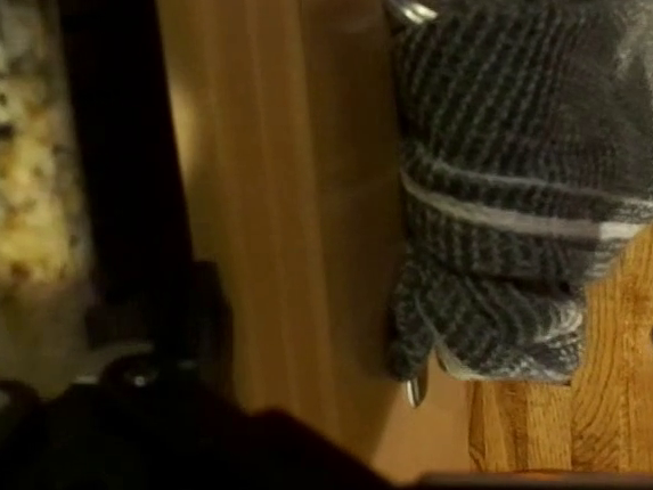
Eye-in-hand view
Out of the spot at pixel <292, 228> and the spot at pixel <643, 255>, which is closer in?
the spot at pixel <292, 228>
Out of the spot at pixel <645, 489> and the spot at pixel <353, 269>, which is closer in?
the spot at pixel <645, 489>
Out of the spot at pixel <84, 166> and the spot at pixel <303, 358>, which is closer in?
the spot at pixel <84, 166>
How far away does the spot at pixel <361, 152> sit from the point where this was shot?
about 18.4 cm
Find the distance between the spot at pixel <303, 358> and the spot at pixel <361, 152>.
about 4.7 cm
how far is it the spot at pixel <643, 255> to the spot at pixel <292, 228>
about 90.6 cm
